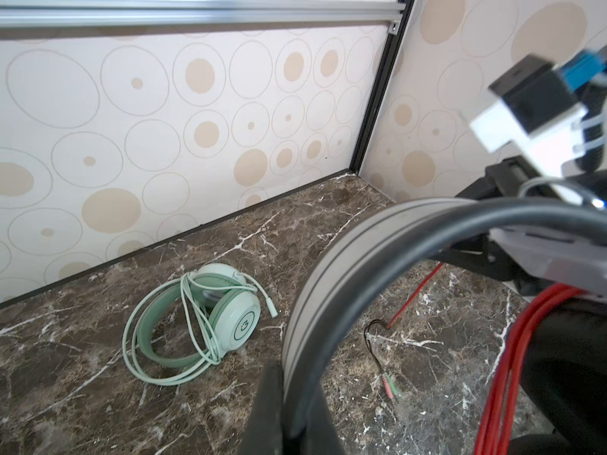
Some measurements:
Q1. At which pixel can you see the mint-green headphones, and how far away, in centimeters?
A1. (203, 319), 41 cm

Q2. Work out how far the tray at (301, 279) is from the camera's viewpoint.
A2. Tray not visible.

